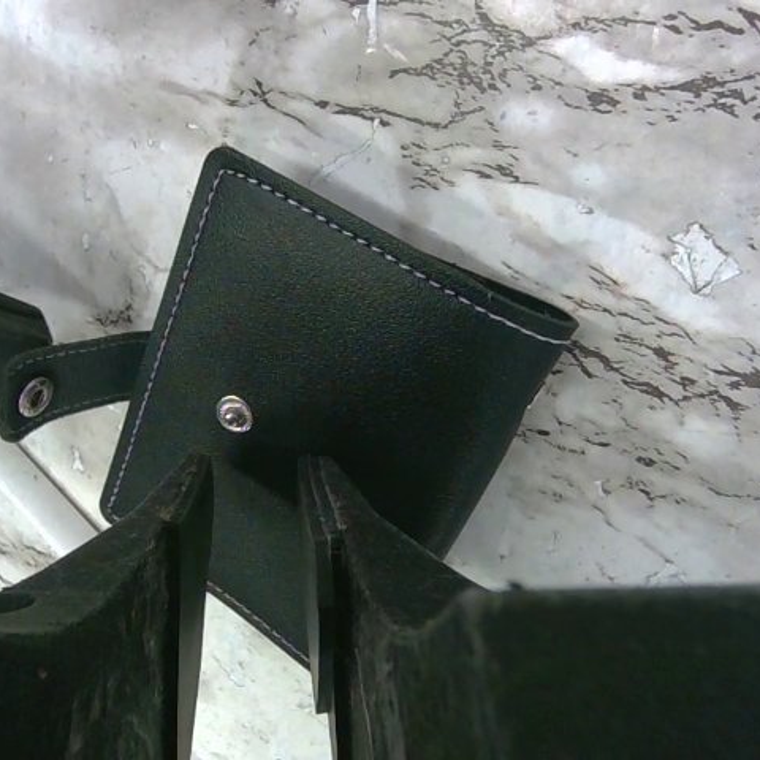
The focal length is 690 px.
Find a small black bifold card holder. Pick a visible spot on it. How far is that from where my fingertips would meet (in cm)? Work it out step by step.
Where the fingertips would meet: pixel (258, 469), depth ≈ 14.9 cm
Small black bifold card holder: pixel (333, 347), depth ≈ 13.5 cm
Forward = object depth - fingertip depth = 13.5 - 14.9 = -1.4 cm
Right of the fingertips ≈ 1.5 cm
Down from the fingertips ≈ -2.6 cm
Straight-line distance = √(forward² + right² + down²) = √((-1.4)² + 1.5² + (-2.6)²) = 3.3 cm
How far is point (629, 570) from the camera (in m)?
0.139
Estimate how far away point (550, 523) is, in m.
0.145
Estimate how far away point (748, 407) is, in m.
0.120
